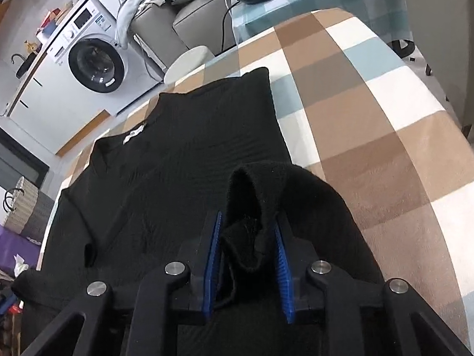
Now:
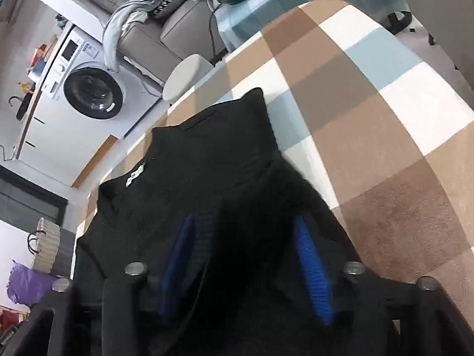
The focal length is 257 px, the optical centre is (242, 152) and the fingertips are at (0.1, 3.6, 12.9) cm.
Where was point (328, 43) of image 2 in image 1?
[330, 43]
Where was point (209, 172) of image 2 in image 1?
[208, 131]
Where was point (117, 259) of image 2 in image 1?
[104, 209]
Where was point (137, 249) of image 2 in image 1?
[127, 198]
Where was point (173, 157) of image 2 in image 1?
[174, 120]
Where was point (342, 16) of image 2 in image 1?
[347, 24]
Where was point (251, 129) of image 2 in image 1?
[253, 98]
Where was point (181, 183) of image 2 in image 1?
[180, 139]
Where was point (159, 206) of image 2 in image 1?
[153, 161]
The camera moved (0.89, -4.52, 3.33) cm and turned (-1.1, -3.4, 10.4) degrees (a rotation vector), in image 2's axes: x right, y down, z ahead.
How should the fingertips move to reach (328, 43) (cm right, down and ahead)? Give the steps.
Match in image 1: (330, 43)
Lens distortion: too large to triangulate
Depth by eye ≈ 24.4 cm
Right of the camera ≈ 9.1 cm
Down from the camera ≈ -11.6 cm
Offset = (right, down, depth) - fingertips = (9.1, -11.6, 24.4) - (0.1, 3.6, 12.9) = (9.0, -15.2, 11.5) cm
Between the fingers? no
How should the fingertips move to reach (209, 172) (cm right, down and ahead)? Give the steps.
Match in image 1: (208, 131)
Lens distortion: small
With the camera's turn undone = (208, 131) rotated by (1.1, 3.4, -10.4) degrees = (220, 131)
Shift in y = 131 - 172 = -41 px
Pixels from centre = 131 - 152 = -21 px
Depth = (focal length * move down - pixels from centre * move ahead) / shift = (257 * (-4.52) - (-21) * 3.33) / (-41) = (-1161.64 - (-69.93)) / (-41) = -1091.71 / (-41) = 26.6 cm
Right of the camera = (x - centre x) * depth / focal length = (209 - 242) * 26.6 / 257 = -3.4 cm
Down from the camera = (y - centre y) * depth / focal length = (172 - 152) * 26.6 / 257 = 2.1 cm
Offset = (right, down, depth) - fingertips = (-3.4, 2.1, 26.6) - (0.1, 3.6, 12.9) = (-3.5, -1.5, 13.7) cm
Between the fingers? no
